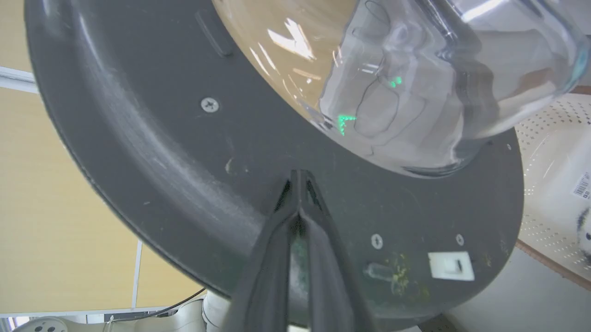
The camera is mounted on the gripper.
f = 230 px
Prompt: Say the depth of the surface at (x=537, y=147). Give it in centimetres.
Response: Approx. 42.3 cm

